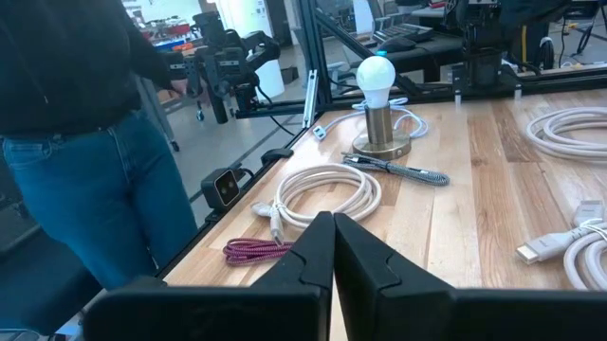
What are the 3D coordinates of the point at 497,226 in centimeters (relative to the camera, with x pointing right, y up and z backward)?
(19.1, -5.5, -30.2)

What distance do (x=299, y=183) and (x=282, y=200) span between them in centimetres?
6.0

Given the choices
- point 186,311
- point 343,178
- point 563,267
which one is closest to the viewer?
point 186,311

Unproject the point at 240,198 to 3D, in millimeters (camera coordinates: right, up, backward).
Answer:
(-98, -41, -470)

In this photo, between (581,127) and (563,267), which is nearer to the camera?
(563,267)

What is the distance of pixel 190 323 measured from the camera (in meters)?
0.04

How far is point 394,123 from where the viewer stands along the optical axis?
1.927ft

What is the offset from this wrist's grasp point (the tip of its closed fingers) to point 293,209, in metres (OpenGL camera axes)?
(-0.025, -0.031, -0.293)

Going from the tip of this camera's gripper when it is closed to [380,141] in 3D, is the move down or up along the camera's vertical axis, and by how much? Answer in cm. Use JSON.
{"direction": "up", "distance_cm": 6.7}

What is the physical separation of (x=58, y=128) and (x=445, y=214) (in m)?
0.61

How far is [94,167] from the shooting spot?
0.57 meters

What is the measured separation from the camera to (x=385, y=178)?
1.382ft

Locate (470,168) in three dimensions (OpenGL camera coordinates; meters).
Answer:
(0.218, 0.005, -0.400)

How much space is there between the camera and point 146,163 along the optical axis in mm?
668

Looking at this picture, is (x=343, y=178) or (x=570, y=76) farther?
(x=570, y=76)

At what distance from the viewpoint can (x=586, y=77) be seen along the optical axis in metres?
0.57

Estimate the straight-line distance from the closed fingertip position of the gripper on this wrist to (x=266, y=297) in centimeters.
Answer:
7.6

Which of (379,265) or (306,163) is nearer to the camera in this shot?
(379,265)

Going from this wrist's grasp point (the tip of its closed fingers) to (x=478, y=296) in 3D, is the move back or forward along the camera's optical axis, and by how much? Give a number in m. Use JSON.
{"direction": "back", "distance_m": 0.074}

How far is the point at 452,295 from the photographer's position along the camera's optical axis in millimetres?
36

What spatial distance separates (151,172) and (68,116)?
7.73 inches

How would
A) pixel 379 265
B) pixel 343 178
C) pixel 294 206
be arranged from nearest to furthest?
pixel 379 265
pixel 294 206
pixel 343 178

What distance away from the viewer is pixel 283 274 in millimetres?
63

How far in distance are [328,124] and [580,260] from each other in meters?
0.48

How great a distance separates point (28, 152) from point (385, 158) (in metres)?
0.59

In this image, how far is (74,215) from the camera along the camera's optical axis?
57.6 centimetres

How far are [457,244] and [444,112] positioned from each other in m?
0.36
